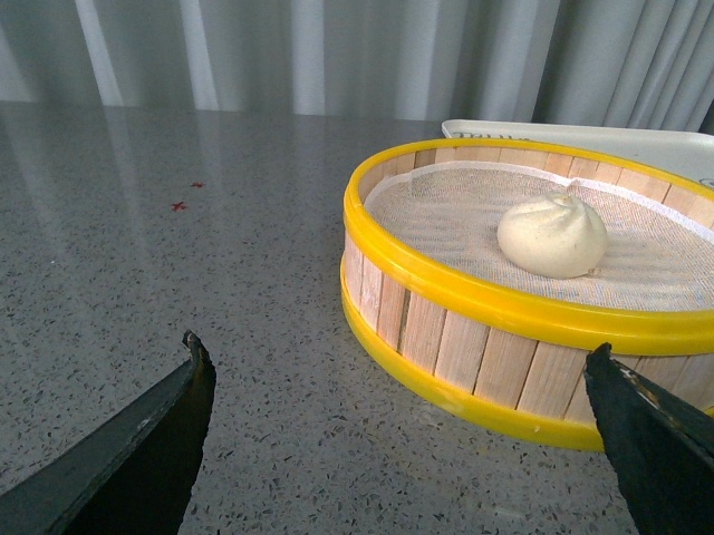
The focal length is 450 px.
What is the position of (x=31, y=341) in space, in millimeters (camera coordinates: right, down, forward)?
(-166, 34, 225)

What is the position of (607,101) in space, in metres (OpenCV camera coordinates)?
(0.375, -0.258, 0.660)

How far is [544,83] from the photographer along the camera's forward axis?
2.248 feet

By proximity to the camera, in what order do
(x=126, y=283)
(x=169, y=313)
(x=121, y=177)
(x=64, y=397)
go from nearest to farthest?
(x=64, y=397) → (x=169, y=313) → (x=126, y=283) → (x=121, y=177)

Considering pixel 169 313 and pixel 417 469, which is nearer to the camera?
pixel 417 469

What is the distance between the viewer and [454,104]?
2.289 ft

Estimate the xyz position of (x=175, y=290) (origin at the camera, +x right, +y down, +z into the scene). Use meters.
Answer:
(-0.110, 0.010, 0.269)

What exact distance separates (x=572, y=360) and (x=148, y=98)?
2.385ft

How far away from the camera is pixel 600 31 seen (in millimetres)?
610

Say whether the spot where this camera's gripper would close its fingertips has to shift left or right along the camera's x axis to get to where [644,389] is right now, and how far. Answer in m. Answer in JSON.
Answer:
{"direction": "right", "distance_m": 0.046}

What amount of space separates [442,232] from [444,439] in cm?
14.2

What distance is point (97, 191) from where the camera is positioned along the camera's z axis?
1.283 ft

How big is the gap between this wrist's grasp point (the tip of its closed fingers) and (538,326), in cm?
8.0

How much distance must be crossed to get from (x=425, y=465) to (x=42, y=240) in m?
0.30

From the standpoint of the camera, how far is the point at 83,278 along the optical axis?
27.5 cm

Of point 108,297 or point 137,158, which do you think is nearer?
point 108,297

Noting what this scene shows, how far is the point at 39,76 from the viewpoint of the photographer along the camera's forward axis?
26.05 inches

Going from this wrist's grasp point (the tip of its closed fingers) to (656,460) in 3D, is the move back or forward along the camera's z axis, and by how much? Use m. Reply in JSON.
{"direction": "back", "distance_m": 0.023}

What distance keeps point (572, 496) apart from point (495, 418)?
39mm

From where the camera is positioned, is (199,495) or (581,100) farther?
(581,100)

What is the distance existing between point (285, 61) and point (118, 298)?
519mm

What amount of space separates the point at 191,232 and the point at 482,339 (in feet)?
0.80

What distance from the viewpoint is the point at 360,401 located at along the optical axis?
20.3cm

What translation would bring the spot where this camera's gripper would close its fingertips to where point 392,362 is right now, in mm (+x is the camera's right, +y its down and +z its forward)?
(8, 20, 107)

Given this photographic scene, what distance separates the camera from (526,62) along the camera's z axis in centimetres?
63.2

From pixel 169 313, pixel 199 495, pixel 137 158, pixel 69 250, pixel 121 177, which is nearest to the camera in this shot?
pixel 199 495

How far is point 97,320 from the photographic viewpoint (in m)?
0.24
